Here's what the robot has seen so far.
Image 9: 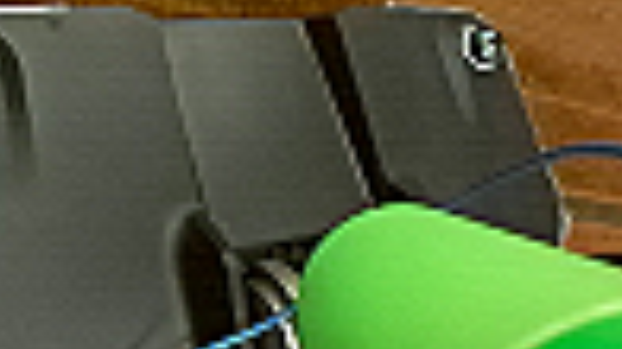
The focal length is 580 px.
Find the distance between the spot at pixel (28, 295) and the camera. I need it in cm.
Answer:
38.1 cm
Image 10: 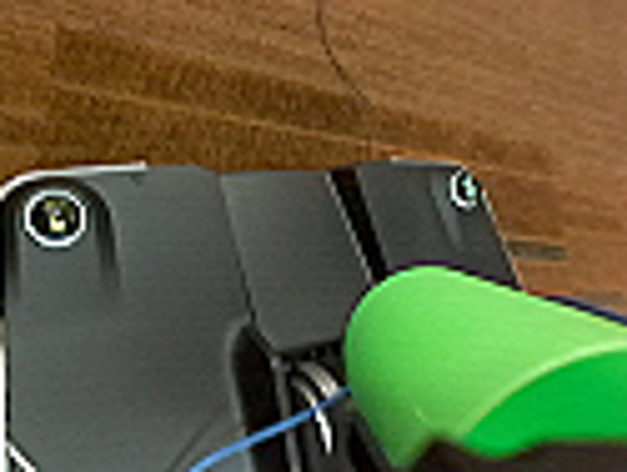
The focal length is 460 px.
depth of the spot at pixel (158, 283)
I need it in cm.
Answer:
43.2 cm
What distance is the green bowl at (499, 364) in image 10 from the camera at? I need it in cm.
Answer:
12.6 cm
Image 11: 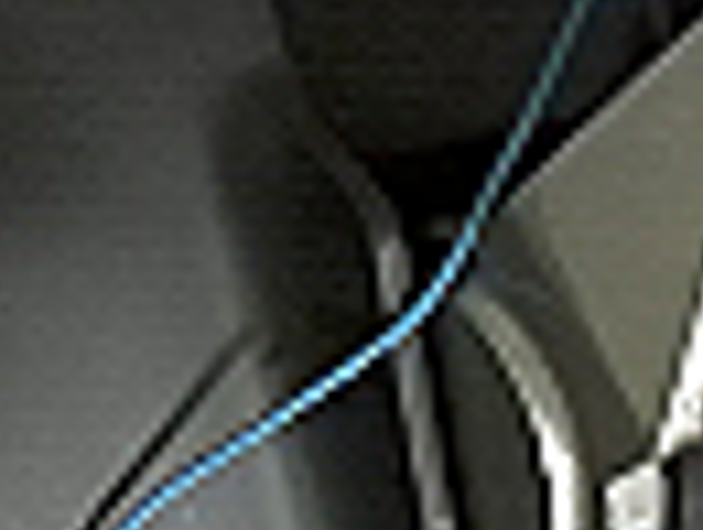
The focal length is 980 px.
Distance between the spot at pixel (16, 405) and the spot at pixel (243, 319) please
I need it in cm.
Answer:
7.2 cm
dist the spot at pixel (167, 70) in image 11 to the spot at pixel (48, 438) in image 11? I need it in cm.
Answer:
11.6 cm
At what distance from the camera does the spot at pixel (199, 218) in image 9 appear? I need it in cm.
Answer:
44.3 cm
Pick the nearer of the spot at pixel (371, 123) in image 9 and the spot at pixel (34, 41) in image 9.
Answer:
the spot at pixel (34, 41) in image 9
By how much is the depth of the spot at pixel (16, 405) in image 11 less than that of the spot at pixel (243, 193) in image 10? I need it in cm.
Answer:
27.9 cm
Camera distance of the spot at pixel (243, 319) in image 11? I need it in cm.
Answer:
30.7 cm
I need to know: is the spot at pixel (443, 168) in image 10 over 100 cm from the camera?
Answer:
no
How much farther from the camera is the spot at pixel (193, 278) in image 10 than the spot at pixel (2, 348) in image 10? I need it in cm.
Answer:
8.3 cm
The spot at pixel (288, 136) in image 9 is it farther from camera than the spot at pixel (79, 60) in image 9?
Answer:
yes
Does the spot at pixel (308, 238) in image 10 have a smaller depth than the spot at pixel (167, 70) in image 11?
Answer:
no
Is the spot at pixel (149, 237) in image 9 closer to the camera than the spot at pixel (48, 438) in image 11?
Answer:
no
